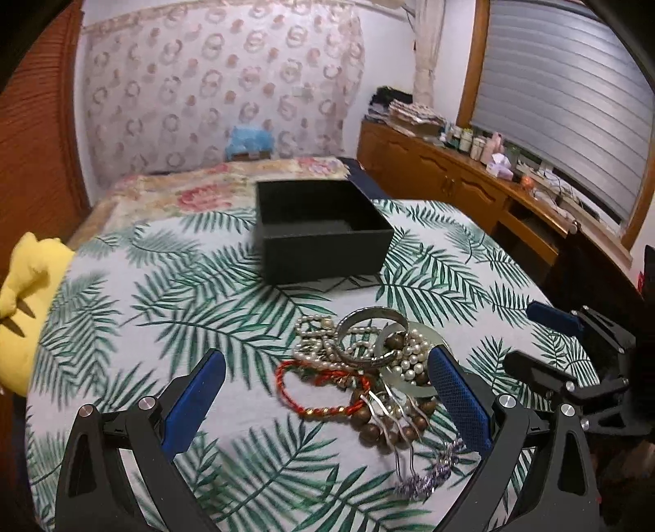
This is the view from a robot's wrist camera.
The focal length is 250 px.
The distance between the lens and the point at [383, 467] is one hundred thirty-four millimetres.
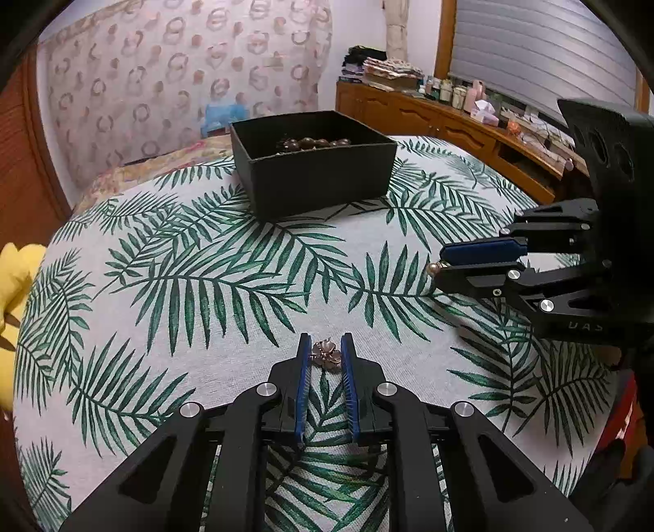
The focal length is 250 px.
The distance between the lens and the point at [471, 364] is one hundred twenty-seven millimetres.
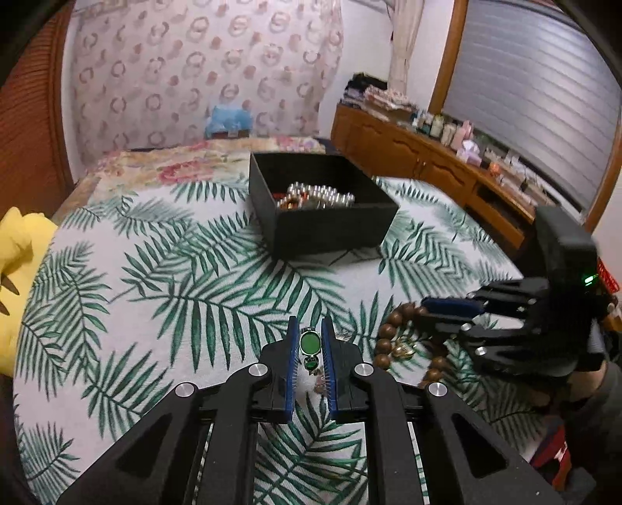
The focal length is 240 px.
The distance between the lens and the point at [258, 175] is two hundred twenty-three millimetres.
